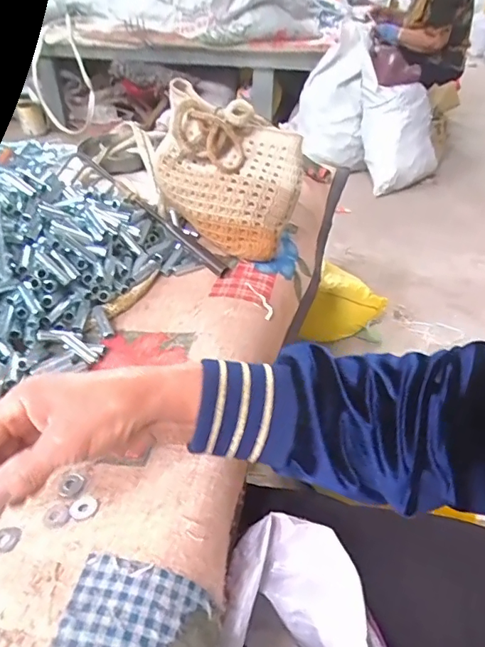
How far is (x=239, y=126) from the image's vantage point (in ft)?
1.929

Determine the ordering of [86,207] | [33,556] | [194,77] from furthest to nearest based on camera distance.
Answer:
[194,77] > [86,207] > [33,556]

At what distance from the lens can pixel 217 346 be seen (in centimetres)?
48.9

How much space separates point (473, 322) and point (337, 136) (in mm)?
999

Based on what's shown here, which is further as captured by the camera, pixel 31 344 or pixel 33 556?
pixel 31 344

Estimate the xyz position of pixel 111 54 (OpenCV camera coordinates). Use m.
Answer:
(-0.600, -1.230, 2.235)

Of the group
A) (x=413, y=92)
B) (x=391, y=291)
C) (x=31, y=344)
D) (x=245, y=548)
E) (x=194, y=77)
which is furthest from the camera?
(x=194, y=77)

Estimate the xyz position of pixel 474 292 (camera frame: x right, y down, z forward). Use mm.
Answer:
(717, -96, 1511)

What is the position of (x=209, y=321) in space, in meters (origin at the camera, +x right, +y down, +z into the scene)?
(-0.035, -0.002, 0.520)

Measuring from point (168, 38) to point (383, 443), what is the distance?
2.303 m

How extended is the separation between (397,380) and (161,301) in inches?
12.33

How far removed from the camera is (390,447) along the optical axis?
324 mm

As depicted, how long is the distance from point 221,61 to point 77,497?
2278 millimetres

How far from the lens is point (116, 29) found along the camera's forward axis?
221.7cm

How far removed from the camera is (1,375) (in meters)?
0.451

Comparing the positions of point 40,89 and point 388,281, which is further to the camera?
point 40,89

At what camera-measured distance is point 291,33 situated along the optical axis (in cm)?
209.9

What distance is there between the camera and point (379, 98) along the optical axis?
2.084 meters

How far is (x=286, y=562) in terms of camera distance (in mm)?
432

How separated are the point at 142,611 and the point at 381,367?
0.707ft

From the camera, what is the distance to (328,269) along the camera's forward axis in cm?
132.7

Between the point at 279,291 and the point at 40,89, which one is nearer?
the point at 279,291

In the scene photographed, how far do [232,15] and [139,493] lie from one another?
7.015ft
